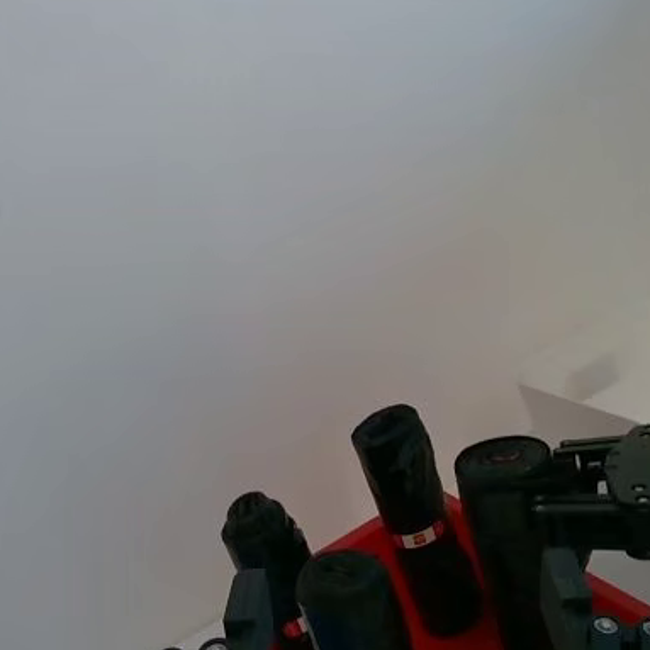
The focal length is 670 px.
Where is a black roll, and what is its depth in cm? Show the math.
Position in the image: (392, 443)
Edges: (390, 532), (445, 511)
Size in pixels = √((445 − 390)² + (532 − 511)²) = 59 px
Actual size ≈ 3.7 cm
Depth = focal length × actual size ÷ size in pixels = 670 × 3.7 ÷ 59 = 42.0 cm
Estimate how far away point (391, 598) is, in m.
0.280
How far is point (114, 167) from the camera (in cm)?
44.8
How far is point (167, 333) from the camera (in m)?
0.483
